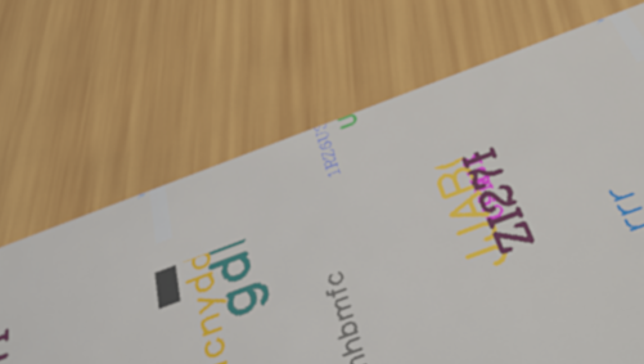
### Checking: how far is pixel (29, 139) from my camera right now in cm? Digits only.
26.0

### Checking: how far is pixel (550, 56) from pixel (517, 247) in cm? Digits only.
6.5

### Work out how far pixel (375, 35) is from pixel (202, 251). (Unit: cm) Digits only.
9.1

### distance from camera to pixel (550, 56) in cm? Digits only.
20.8

